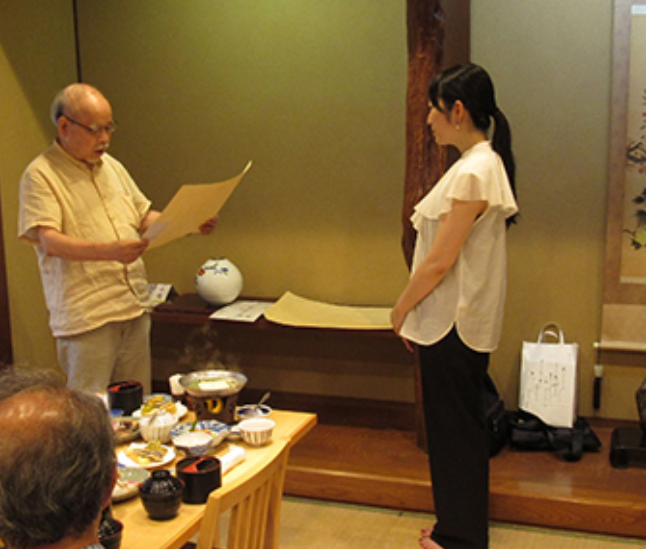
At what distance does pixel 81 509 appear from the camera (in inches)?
47.2

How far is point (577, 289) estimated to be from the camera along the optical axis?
422 cm

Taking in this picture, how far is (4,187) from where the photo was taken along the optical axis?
405 centimetres

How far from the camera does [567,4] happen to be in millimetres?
4040

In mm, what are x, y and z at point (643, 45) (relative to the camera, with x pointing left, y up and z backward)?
(-1281, 923, -3962)

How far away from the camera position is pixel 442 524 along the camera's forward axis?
127 inches

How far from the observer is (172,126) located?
465 cm

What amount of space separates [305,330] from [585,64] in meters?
1.69

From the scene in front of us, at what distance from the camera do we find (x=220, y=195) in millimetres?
3086

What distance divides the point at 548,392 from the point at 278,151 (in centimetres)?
165

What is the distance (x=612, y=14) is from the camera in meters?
3.99

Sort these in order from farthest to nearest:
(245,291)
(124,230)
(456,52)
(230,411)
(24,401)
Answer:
(245,291) → (456,52) → (124,230) → (230,411) → (24,401)

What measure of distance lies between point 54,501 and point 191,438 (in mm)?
1192

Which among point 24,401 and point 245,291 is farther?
point 245,291

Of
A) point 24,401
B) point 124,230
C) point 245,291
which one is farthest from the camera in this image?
point 245,291

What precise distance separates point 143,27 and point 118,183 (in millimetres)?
1485

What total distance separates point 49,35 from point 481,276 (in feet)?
8.38

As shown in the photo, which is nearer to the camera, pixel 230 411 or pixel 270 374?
pixel 230 411

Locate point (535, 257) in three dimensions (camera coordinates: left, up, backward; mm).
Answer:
(-919, 75, -4241)

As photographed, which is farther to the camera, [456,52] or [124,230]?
[456,52]

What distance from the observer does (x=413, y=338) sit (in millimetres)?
3067

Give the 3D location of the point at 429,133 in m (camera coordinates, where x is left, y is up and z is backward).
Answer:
(-0.39, 0.52, -3.59)

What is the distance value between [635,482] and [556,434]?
15.4 inches
